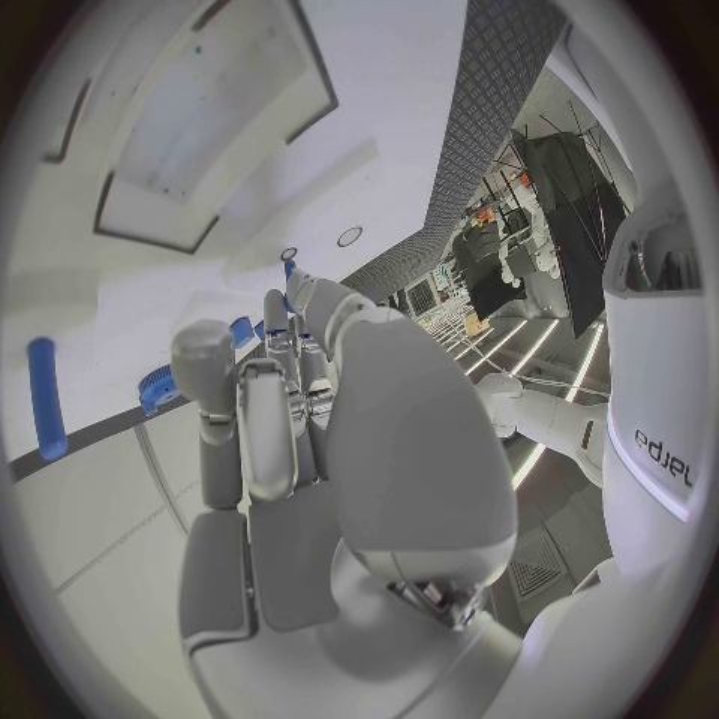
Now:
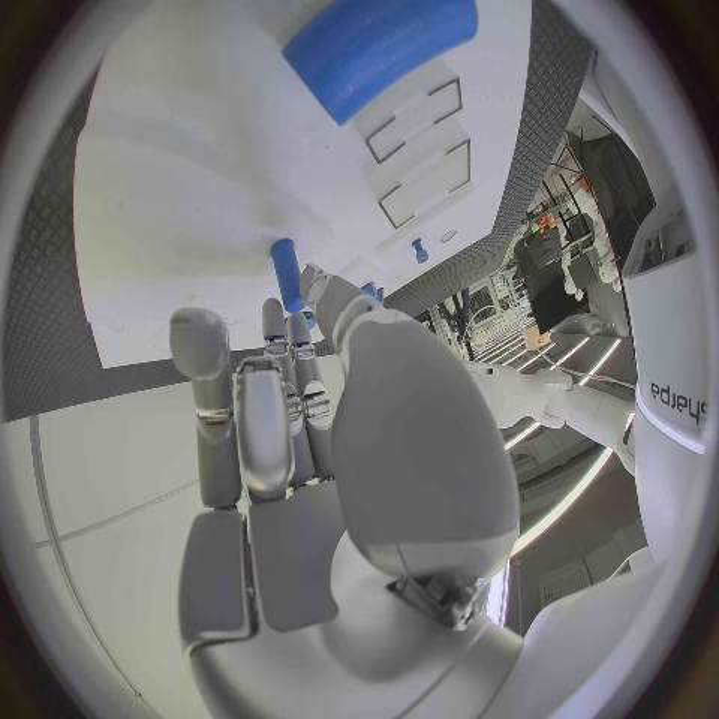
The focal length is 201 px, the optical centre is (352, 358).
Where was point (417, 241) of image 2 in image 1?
[290, 253]
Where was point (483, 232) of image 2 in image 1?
[413, 230]
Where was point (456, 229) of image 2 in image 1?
[363, 225]
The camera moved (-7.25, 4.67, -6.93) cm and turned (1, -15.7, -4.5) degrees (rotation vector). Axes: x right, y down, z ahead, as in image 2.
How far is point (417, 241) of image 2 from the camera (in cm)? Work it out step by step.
Match in image 1: (290, 253)
Lens distortion: too large to triangulate
Depth by eye: about 20.0 cm
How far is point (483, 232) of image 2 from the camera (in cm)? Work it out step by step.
Match in image 1: (413, 230)
Lens distortion: too large to triangulate
Depth by eye: about 24.4 cm
